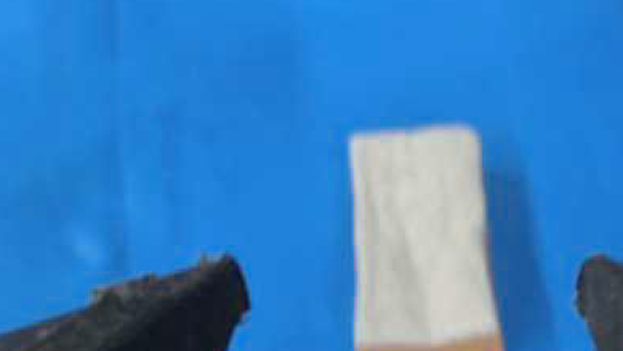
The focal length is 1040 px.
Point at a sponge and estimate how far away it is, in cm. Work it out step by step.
Pixel: (420, 252)
Edges: (354, 259), (487, 247)
Apparent size = sqrt((487 - 354)^2 + (259 - 247)^2) = 134 px
Physical size: about 5.4 cm
Distance = focal length * physical size / apparent size = 1040 * 5.4 / 134 = 41.9 cm
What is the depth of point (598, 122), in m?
0.482
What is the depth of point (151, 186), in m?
0.485
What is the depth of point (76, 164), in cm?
49.6
